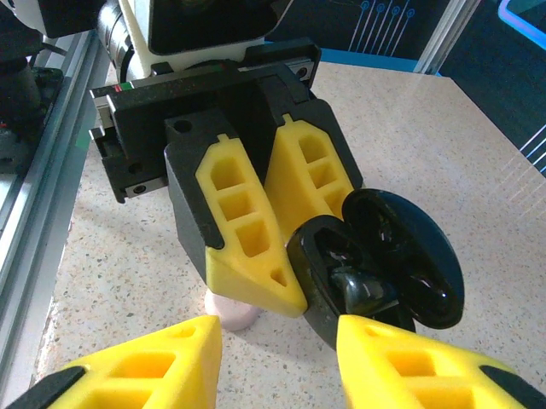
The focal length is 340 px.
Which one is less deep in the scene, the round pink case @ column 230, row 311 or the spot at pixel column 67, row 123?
the round pink case @ column 230, row 311
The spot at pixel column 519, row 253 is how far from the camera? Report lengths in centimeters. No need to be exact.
43 centimeters
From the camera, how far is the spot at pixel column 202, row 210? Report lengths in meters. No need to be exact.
0.10 meters
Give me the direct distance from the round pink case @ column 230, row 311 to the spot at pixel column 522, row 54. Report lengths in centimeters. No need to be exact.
70 centimeters
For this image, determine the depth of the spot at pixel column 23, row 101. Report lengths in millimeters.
370 millimeters
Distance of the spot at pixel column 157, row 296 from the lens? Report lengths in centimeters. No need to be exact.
29 centimeters
